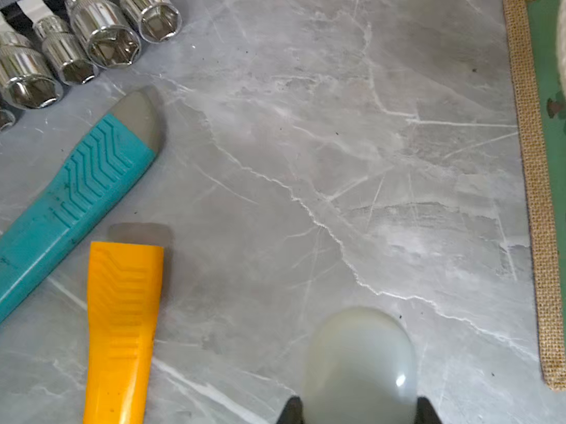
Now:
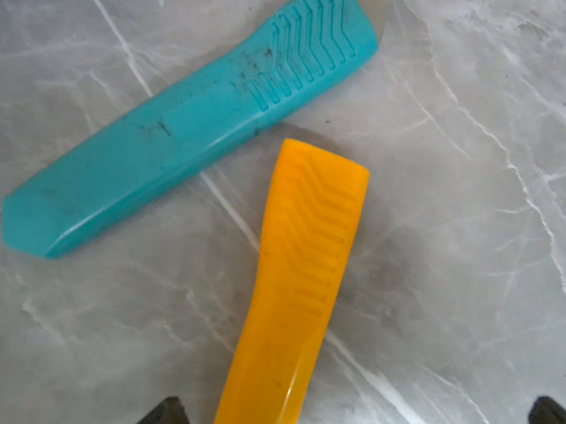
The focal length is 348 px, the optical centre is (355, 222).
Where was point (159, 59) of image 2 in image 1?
[5, 208]
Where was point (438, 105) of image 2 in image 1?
[223, 171]
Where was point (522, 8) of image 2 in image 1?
[286, 69]
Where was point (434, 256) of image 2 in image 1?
[238, 287]
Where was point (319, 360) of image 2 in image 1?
[153, 386]
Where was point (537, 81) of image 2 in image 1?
[310, 123]
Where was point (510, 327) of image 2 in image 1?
[313, 324]
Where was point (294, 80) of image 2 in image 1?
[87, 199]
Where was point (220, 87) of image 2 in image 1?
[37, 221]
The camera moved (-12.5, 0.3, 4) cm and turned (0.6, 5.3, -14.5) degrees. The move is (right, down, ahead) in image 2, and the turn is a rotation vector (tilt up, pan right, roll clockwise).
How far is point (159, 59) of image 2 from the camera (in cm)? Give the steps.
Match in image 1: (5, 208)
Lens distortion: small, but non-square pixels can throw off triangulation
Depth ~ 13.0 cm
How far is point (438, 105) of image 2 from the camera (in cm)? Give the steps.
Match in image 1: (223, 171)
Lens distortion: small, but non-square pixels can throw off triangulation
Depth ~ 15.8 cm
